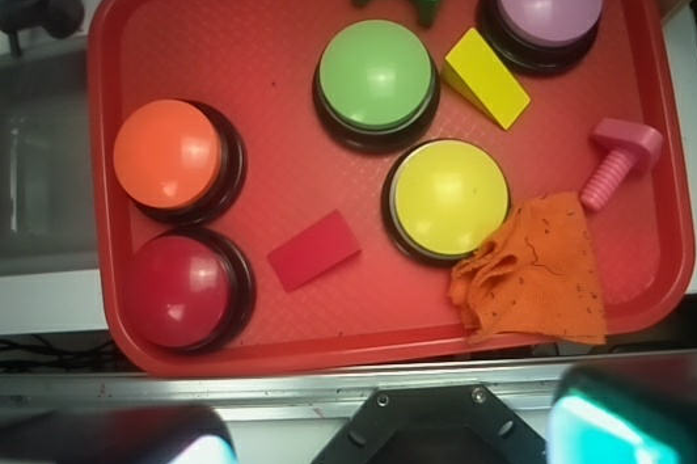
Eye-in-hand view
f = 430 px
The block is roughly 32 millimeters across.
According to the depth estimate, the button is 263 millimeters from the camera.
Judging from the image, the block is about 61 millimeters long.
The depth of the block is 294 millimeters.
